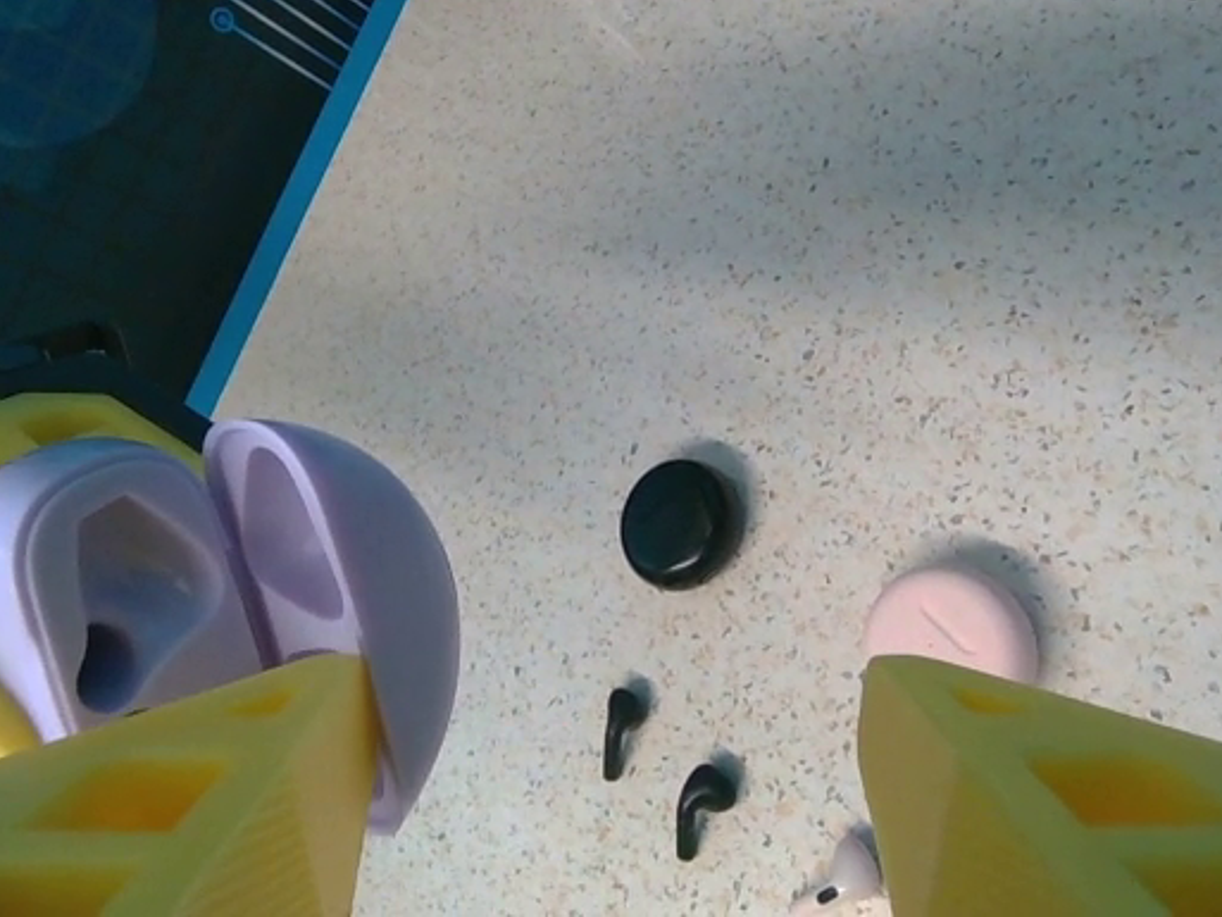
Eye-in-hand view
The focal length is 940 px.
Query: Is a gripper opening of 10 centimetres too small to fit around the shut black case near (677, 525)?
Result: no
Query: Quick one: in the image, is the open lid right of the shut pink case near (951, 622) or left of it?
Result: left
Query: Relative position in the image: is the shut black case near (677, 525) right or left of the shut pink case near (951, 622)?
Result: left
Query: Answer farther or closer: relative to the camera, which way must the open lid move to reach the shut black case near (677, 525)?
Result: farther
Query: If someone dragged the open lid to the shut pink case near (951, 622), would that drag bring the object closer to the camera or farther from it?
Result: farther
